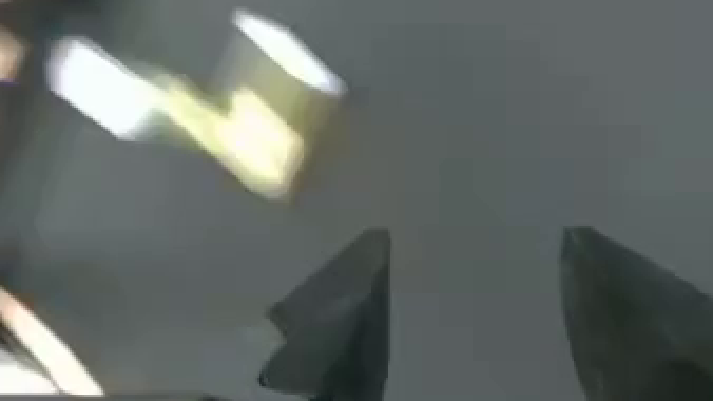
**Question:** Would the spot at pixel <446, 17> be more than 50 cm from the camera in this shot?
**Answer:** no

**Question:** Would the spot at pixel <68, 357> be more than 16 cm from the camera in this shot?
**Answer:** yes

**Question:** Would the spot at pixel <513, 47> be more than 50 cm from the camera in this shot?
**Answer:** no

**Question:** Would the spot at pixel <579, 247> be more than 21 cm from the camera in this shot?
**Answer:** no

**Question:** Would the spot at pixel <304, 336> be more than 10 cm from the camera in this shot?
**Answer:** no

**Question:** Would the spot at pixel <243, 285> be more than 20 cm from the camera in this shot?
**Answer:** yes

